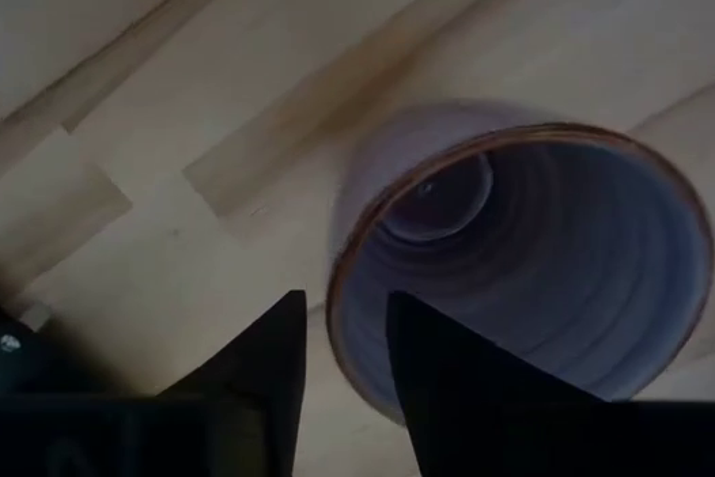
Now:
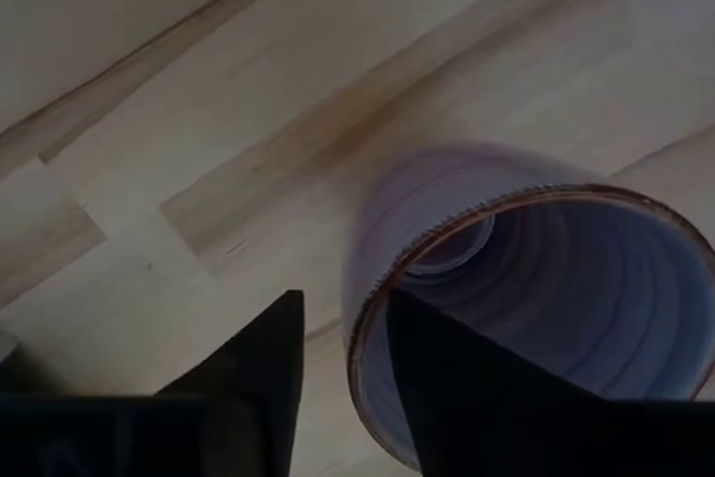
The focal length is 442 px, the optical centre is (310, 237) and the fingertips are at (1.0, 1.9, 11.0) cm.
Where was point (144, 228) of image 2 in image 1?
[169, 194]
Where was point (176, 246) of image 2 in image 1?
[200, 211]
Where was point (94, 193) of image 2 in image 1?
[119, 160]
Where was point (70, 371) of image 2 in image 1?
[104, 340]
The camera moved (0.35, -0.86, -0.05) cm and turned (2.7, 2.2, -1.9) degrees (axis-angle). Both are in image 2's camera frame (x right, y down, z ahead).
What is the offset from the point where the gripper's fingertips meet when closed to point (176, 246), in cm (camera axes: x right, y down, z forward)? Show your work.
Same point in image 1: (200, 211)
Lens distortion: small
Without the rotation = (200, 211) rotated by (-2.7, -2.2, 1.9) degrees = (183, 228)
Disparity in y = 228 - 246 = -18 px
Pixels from centre = 228 - 237 = -9 px
Depth = (focal length * move down - pixels from centre * move ahead) / disparity = (442 * (-0.86) - (-9) * (-0.05)) / (-18) = (-380.12 - 0.45) / (-18) = -380.57 / (-18) = 21.1 cm
Right of the camera = (x - centre x) * depth / focal length = (176 - 310) * 21.1 / 442 = -6.4 cm
Down from the camera = (y - centre y) * depth / focal length = (246 - 237) * 21.1 / 442 = 0.4 cm
From the fingertips = (right, down, depth) - fingertips = (-6.4, 0.4, 21.1) - (1.0, 1.9, 11.0) = (-7.4, -1.5, 10.1) cm
If I closed now, would that point be between the fingertips? no
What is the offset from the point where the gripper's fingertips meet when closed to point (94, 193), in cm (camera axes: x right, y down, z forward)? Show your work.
Same point in image 1: (119, 160)
Lens distortion: small
Without the rotation = (119, 160) rotated by (-2.7, -2.2, 1.9) degrees = (102, 174)
Disparity in y = 174 - 193 = -19 px
Pixels from centre = 174 - 237 = -63 px
Depth = (focal length * move down - pixels from centre * move ahead) / disparity = (442 * (-0.86) - (-63) * (-0.05)) / (-19) = (-380.12 - 3.15) / (-19) = -383.27 / (-19) = 20.2 cm
Right of the camera = (x - centre x) * depth / focal length = (94 - 310) * 20.2 / 442 = -9.9 cm
Down from the camera = (y - centre y) * depth / focal length = (193 - 237) * 20.2 / 442 = -2.0 cm
From the fingertips = (right, down, depth) - fingertips = (-9.9, -2.0, 20.2) - (1.0, 1.9, 11.0) = (-10.9, -3.9, 9.2) cm
If I closed now, would that point be between the fingertips? no
